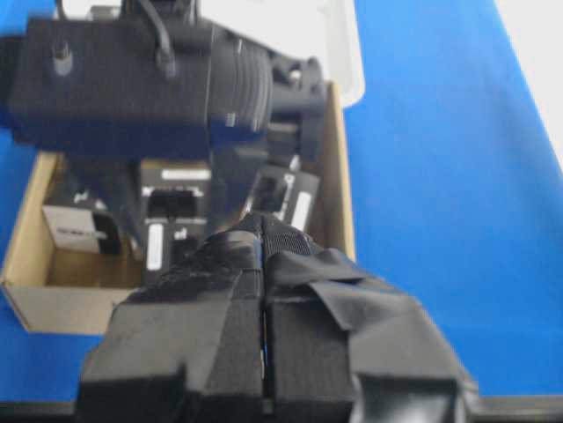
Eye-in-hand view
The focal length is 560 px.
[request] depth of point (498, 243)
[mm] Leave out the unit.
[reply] 499
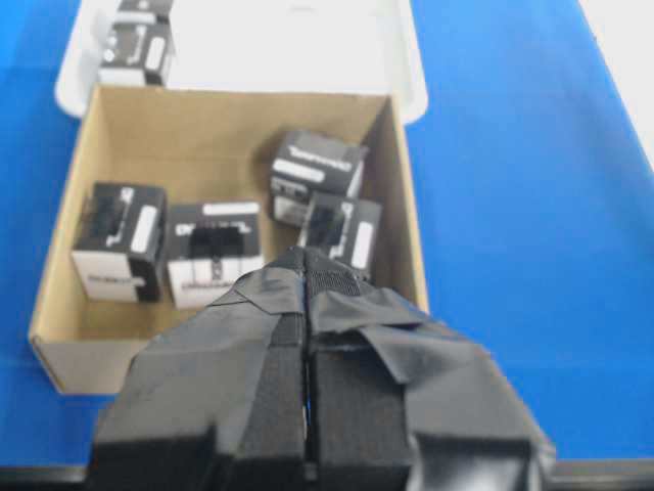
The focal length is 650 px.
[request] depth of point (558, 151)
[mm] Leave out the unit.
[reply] 585
